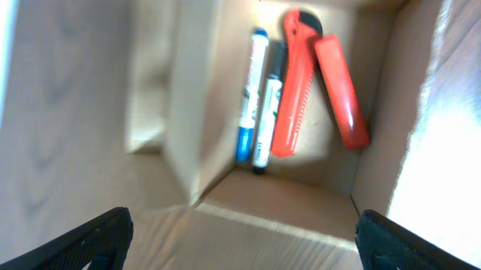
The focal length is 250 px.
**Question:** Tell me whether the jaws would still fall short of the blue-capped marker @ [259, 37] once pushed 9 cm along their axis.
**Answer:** Yes.

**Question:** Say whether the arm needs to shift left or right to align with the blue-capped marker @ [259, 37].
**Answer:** right

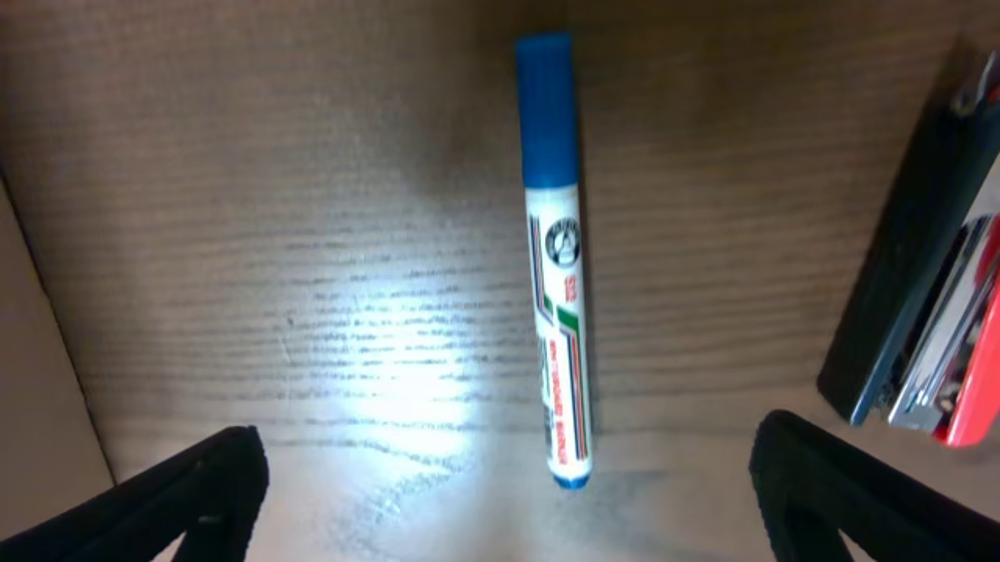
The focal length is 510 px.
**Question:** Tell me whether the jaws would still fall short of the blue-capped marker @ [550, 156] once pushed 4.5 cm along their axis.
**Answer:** Yes.

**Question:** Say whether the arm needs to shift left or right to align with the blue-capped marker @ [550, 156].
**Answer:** right

